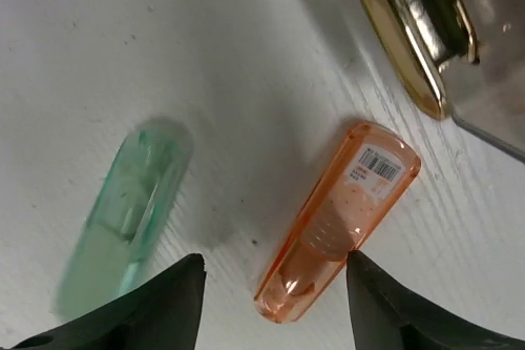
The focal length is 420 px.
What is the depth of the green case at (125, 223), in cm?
14.8
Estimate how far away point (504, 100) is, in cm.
9.4
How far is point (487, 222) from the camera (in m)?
0.161
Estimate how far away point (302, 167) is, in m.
0.148
